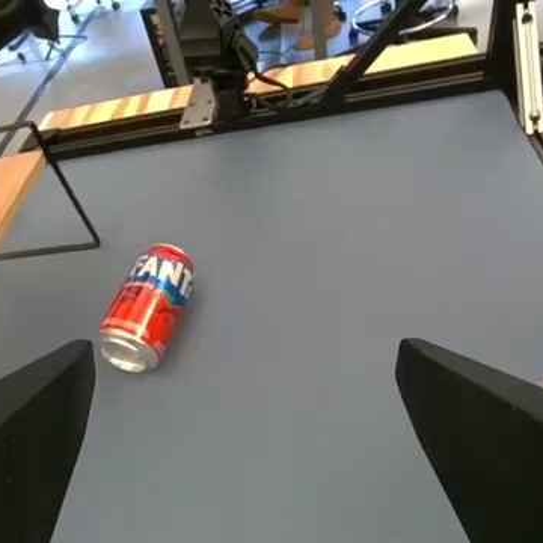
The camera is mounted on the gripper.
(1) Give me a length estimate for the red can at x=147, y=306.
1: 0.13 meters
2: 0.26 meters
3: 0.53 meters
Solution: 1
(2) How wide does the red can at x=147, y=306 measure?
1: 0.10 meters
2: 0.06 meters
3: 0.02 meters
4: 0.04 meters
Solution: 2
(3) Guess how far the red can at x=147, y=306 is from the lens.
1: 0.64 meters
2: 0.31 meters
3: 0.45 meters
4: 0.92 meters
Solution: 3
